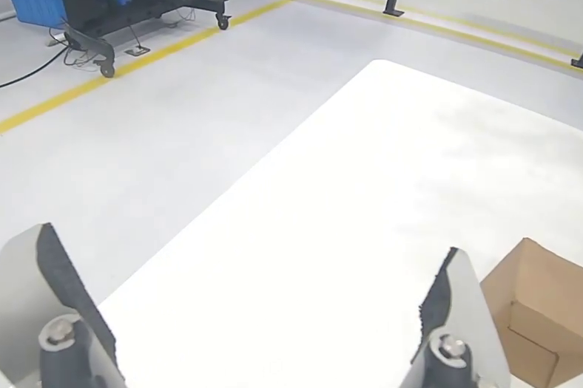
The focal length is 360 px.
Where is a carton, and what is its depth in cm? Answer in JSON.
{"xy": [554, 311], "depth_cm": 26.0}
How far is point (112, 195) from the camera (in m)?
1.31
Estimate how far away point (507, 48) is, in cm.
247.0
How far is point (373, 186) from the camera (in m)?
0.46
